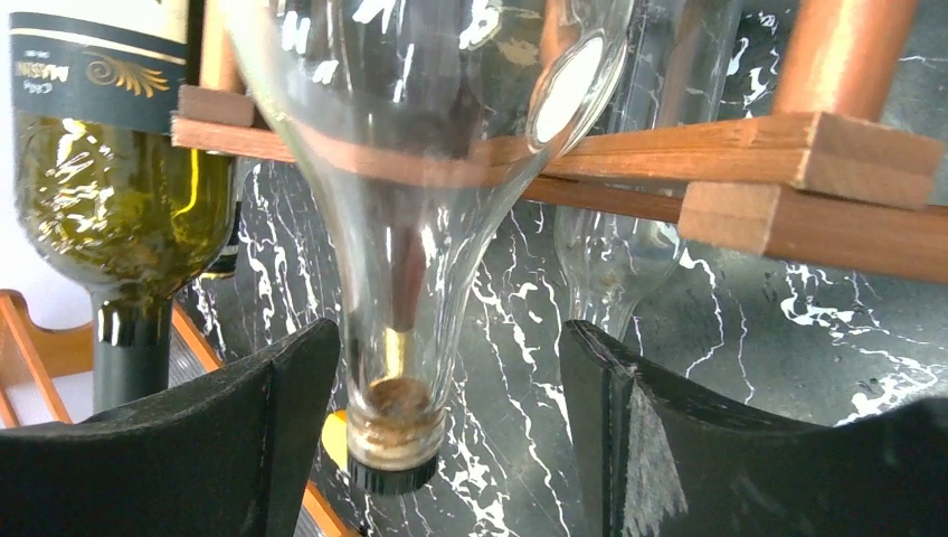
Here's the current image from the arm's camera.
> Should someone push the bottle at [123, 196] rightward, as the camera sees it, to bring it within the gripper's reach?
yes
> Which half, top or bottom, does the bottle at [123, 196] occupy after the frame is given a three-quarter turn anticlockwise?
top
